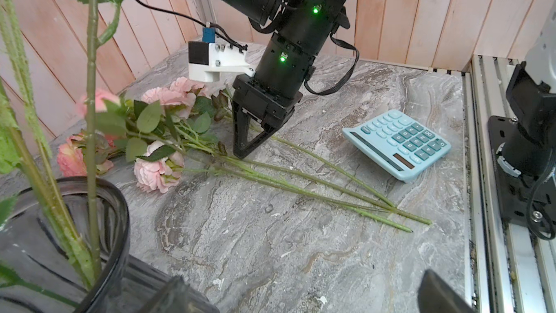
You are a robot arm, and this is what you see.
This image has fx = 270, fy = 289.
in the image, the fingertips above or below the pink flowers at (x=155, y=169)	below
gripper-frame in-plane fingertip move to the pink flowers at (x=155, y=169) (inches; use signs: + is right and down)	[-8, 6]
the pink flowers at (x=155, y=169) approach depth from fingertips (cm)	27
